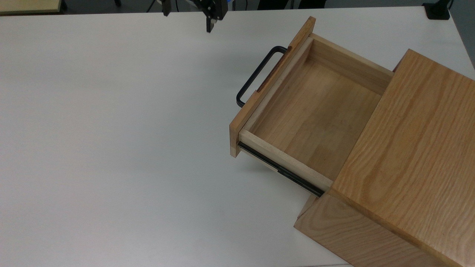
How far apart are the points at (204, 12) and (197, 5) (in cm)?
2.1
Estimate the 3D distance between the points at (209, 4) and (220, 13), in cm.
3.8
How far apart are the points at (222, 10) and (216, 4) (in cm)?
2.8
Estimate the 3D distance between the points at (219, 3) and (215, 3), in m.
0.007
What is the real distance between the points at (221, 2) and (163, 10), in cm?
14.3
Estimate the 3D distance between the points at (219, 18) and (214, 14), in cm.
1.3
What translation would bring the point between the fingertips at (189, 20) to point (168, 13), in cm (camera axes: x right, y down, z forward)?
-4.1, -1.4, -0.1
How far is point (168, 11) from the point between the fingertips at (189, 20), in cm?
4.4
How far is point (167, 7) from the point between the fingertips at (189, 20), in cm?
4.6
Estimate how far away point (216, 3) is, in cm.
57.3
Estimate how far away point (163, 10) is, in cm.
64.4
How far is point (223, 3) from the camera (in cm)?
58.2
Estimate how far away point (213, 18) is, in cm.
61.3
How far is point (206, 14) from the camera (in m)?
0.604
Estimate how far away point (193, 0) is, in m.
0.583
